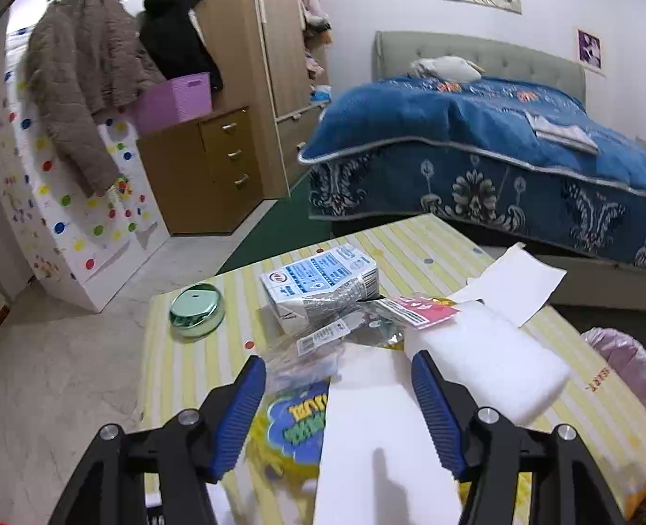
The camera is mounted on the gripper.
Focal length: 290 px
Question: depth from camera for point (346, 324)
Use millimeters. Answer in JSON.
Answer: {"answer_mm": 229}

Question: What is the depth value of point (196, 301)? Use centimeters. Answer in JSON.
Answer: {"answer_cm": 29.8}

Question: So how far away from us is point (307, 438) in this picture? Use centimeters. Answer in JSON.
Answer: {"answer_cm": 14.7}

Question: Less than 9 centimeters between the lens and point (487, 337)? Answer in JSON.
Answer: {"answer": false}

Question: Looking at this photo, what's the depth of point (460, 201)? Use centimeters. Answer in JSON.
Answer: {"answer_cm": 50.9}

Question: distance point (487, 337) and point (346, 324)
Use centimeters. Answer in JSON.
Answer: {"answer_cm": 11.2}

